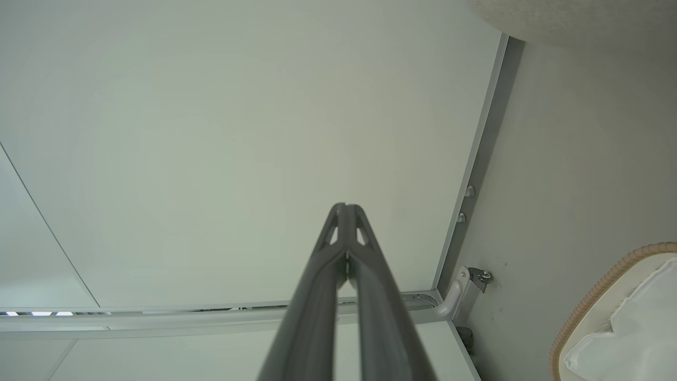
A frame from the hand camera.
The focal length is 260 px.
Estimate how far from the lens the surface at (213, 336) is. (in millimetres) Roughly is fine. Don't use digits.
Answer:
Seven hundred thirty-one millimetres.
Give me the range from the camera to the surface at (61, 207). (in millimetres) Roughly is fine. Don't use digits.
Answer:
Six hundred forty-six millimetres.
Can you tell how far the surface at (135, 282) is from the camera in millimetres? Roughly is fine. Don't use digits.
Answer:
Seven hundred ninety-six millimetres.
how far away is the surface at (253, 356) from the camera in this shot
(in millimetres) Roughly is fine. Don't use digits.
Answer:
Six hundred ninety-four millimetres.
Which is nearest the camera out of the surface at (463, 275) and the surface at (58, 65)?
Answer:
The surface at (58, 65).
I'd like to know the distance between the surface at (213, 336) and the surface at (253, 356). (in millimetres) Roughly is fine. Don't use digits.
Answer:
One hundred thirty-five millimetres.
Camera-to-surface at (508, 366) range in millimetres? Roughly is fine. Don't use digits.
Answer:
Six hundred sixty-two millimetres.
